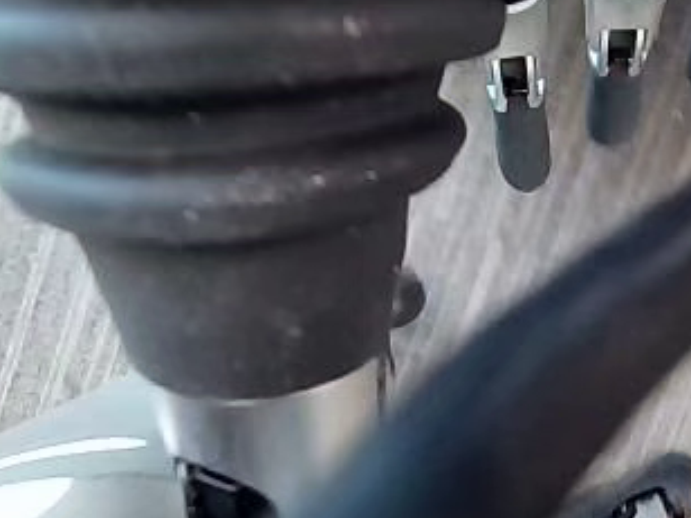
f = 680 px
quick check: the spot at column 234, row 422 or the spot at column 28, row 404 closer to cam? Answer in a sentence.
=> Between the spot at column 234, row 422 and the spot at column 28, row 404, the lens is nearest to the spot at column 234, row 422.
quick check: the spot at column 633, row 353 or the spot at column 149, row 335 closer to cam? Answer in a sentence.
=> Between the spot at column 633, row 353 and the spot at column 149, row 335, the lens is nearest to the spot at column 633, row 353.
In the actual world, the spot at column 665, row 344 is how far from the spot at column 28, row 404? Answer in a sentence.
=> The vector from the spot at column 665, row 344 to the spot at column 28, row 404 has a length of 29.0 inches.
